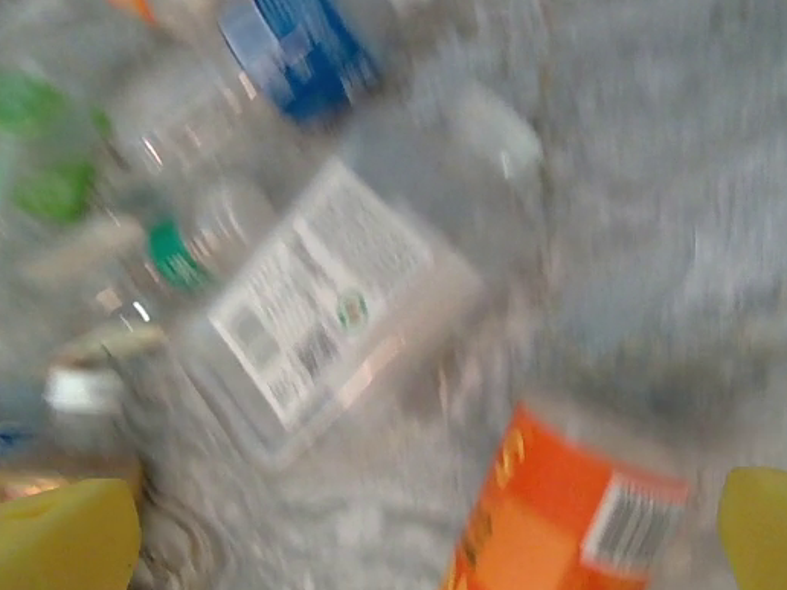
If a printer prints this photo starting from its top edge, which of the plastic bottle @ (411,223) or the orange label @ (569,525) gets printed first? The plastic bottle
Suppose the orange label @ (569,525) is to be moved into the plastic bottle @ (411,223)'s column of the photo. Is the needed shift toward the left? Yes
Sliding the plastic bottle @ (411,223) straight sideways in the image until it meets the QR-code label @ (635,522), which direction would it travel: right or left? Right
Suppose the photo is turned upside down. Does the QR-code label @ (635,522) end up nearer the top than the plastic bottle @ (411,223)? Yes
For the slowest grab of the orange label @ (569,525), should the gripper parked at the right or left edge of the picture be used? Left
